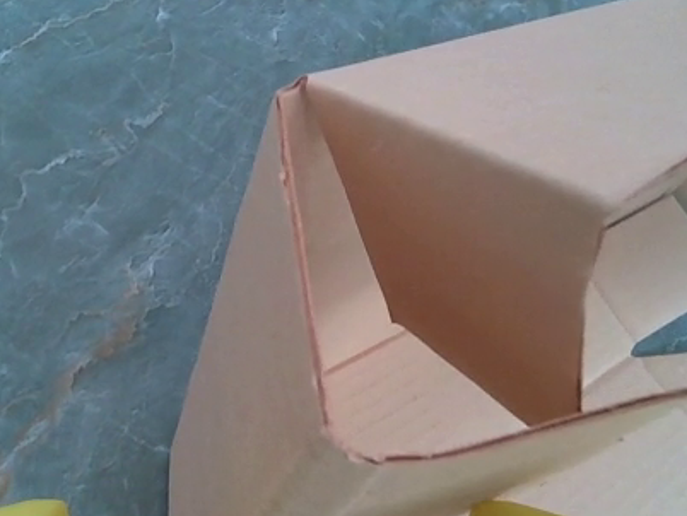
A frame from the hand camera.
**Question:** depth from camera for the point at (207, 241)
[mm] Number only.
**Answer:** 178

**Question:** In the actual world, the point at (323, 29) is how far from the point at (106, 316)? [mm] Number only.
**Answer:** 136

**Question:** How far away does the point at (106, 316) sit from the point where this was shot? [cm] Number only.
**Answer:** 15.6

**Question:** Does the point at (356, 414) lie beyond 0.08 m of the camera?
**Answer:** yes

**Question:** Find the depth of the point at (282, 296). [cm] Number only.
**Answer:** 7.2

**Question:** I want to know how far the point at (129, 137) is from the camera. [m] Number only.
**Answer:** 0.184

